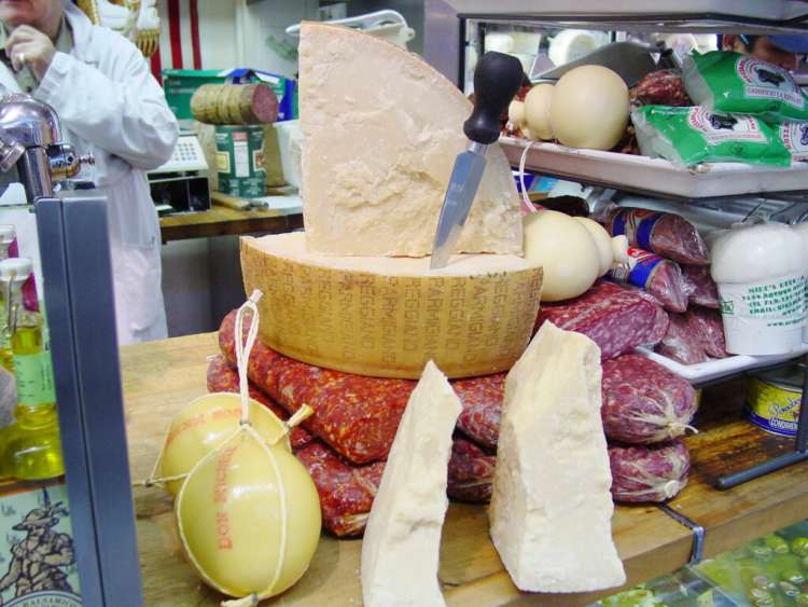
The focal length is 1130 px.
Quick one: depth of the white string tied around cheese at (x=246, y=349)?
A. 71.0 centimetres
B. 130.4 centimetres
B. 130.4 centimetres
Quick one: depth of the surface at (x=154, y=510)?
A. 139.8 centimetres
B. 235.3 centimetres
A. 139.8 centimetres
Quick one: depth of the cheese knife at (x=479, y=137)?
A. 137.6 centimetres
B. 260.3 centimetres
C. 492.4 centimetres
A. 137.6 centimetres
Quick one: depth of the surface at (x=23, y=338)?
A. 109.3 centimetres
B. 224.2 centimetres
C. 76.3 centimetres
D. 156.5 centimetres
A. 109.3 centimetres
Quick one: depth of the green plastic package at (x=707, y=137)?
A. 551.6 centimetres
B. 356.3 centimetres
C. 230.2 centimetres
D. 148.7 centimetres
D. 148.7 centimetres
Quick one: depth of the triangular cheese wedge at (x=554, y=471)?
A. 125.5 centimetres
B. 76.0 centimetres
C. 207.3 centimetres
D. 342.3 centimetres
A. 125.5 centimetres
